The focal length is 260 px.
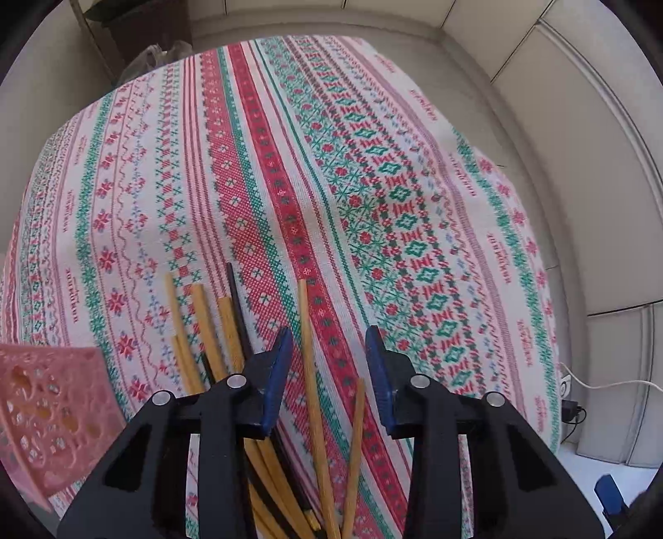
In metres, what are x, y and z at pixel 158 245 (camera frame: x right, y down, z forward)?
(-0.103, -0.015, 0.128)

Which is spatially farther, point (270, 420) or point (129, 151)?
point (129, 151)

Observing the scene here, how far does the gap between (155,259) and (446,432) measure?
0.163 meters

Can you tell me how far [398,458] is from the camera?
12.4cm

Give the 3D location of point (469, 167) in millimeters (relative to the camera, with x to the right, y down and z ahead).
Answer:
(115, -87, 179)

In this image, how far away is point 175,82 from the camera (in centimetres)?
15.4

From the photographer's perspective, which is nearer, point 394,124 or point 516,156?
point 394,124

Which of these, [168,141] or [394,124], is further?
[394,124]

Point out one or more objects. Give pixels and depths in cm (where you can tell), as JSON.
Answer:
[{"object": "pink perforated basket", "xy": [50, 419]}, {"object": "cloth-covered counter", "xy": [373, 174], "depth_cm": 15.1}]

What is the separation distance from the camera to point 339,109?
16.3 centimetres

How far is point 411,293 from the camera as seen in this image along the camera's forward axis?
0.147 metres

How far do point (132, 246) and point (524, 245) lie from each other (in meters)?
0.293

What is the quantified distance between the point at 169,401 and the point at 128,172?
0.537 ft

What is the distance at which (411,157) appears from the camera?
6.28 inches

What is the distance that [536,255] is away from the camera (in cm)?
17.3

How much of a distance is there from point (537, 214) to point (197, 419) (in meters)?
0.803

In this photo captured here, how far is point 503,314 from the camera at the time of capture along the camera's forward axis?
155 mm

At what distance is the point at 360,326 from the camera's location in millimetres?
139
